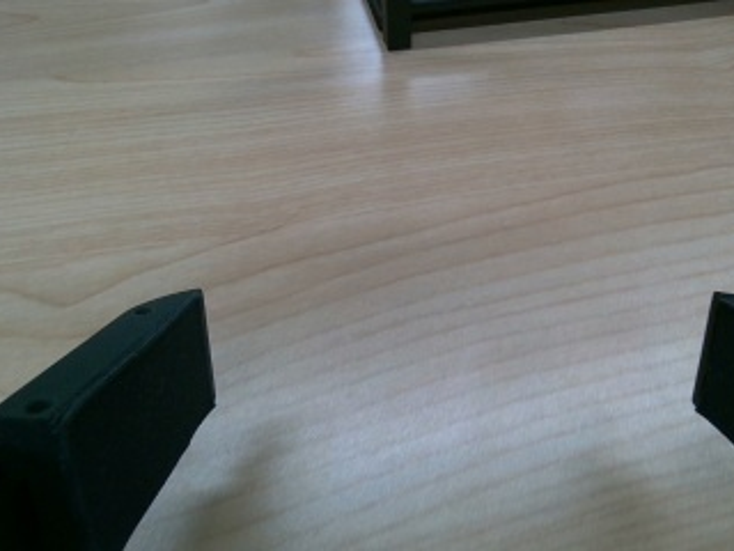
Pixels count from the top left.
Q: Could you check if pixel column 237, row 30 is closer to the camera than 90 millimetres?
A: Nope
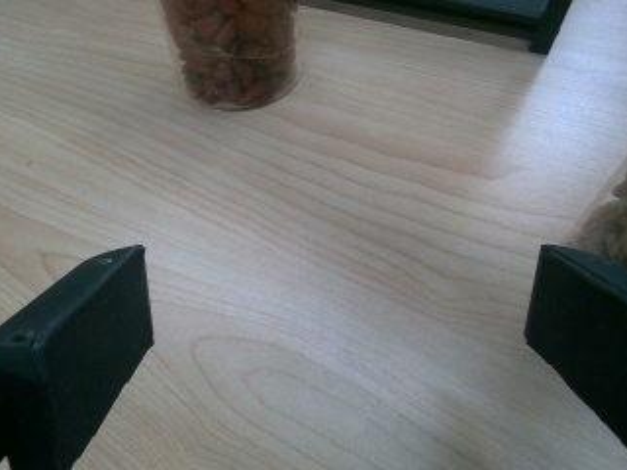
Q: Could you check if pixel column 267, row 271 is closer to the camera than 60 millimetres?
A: Nope
